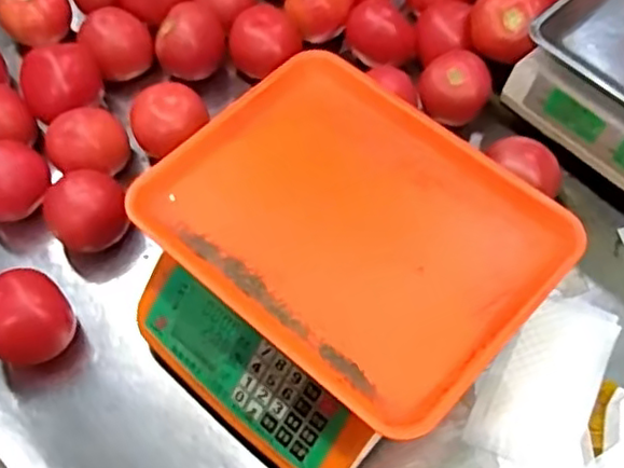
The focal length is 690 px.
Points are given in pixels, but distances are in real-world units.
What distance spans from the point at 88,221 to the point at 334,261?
0.832 feet

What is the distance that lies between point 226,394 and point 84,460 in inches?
5.21

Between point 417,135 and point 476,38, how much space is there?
196mm

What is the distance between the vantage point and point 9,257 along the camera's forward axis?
0.696 m

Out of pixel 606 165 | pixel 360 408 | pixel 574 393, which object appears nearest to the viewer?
pixel 360 408

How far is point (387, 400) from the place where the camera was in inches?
18.49

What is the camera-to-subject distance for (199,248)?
21.48 inches

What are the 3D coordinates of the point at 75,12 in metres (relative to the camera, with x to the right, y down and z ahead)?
(-0.264, -0.244, 0.823)

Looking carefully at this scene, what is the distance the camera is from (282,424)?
536mm

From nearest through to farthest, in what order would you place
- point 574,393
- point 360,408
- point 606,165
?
point 360,408 < point 574,393 < point 606,165

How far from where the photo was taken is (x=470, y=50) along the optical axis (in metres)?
0.729

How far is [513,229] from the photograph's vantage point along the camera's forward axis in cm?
54.1

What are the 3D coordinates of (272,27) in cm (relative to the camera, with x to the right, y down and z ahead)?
(-4.2, -21.9, 78.3)

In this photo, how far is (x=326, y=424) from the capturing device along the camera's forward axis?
514 mm

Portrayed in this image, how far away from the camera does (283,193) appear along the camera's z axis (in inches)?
22.57

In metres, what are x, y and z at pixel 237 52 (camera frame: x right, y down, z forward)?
(-0.080, -0.195, 0.793)

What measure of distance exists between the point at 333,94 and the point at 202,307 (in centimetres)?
21.1

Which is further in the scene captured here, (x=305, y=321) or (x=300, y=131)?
(x=300, y=131)

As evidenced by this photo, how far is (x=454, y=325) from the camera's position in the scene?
0.500 metres

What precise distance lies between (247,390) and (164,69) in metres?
0.391

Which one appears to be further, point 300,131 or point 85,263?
point 85,263

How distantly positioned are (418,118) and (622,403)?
0.295 metres

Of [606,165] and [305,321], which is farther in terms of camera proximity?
[606,165]
